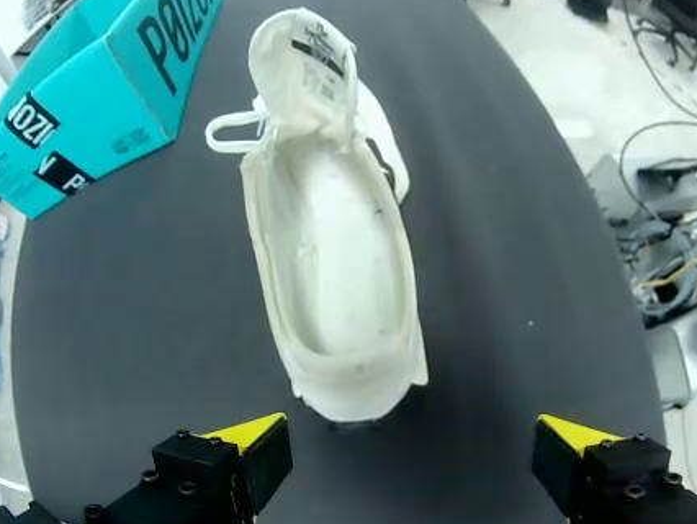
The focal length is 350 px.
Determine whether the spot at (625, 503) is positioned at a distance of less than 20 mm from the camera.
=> Nope
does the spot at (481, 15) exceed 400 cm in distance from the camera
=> Nope
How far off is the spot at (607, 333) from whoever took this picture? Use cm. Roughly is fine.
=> Approx. 22 cm
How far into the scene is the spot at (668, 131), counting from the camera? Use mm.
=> Approx. 1220 mm
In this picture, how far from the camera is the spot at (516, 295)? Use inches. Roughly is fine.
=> Approx. 9 in
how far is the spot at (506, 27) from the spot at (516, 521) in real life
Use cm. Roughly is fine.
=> Approx. 224 cm
